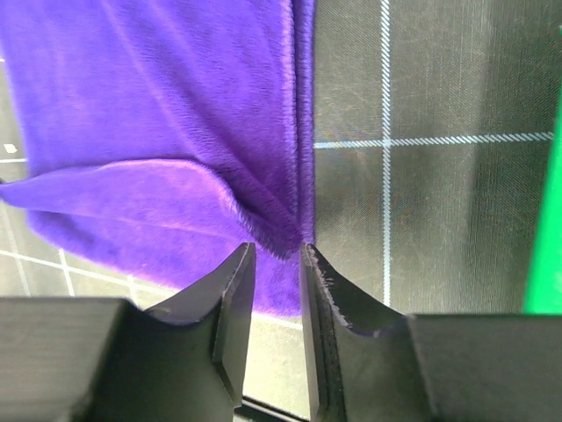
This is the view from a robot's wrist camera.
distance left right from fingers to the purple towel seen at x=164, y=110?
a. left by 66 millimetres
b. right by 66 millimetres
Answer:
a.
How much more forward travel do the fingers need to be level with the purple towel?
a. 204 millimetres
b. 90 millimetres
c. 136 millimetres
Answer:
b.
